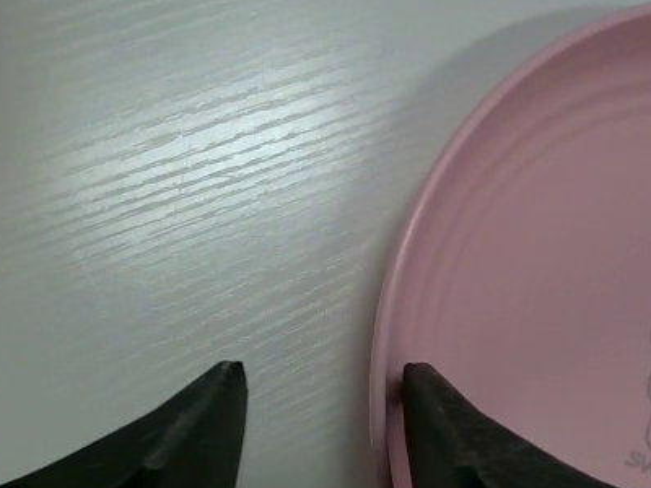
The spot at pixel (104,183) appears at a camera distance of 151 mm.
Depth comparison of the spot at pixel (440,57) and the spot at pixel (314,423): the farther is the spot at pixel (440,57).
Relative to the camera, the spot at pixel (497,394) sits at a depth of 156 mm.
The range from the camera to the spot at pixel (497,386) is 156 mm.
The spot at pixel (298,389) appears at a camera distance of 151 mm.
